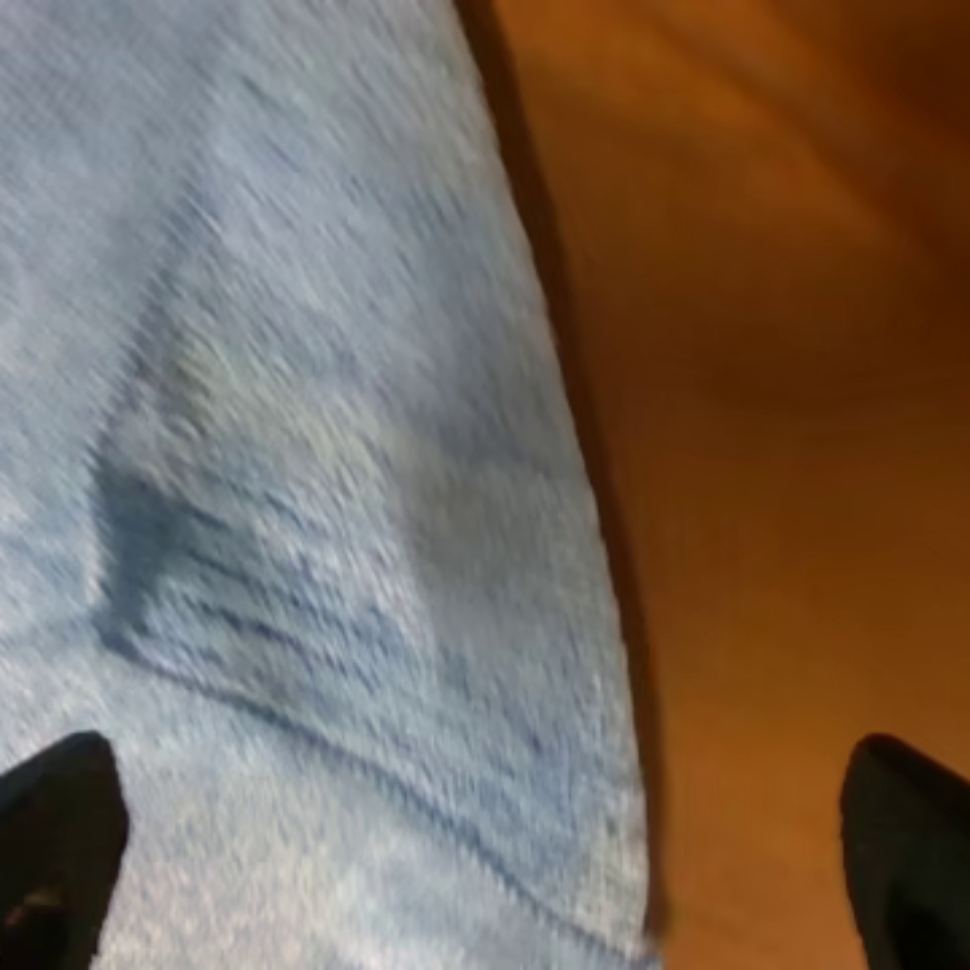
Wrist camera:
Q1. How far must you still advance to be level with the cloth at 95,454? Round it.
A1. 3 in

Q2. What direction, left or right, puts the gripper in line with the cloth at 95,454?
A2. left

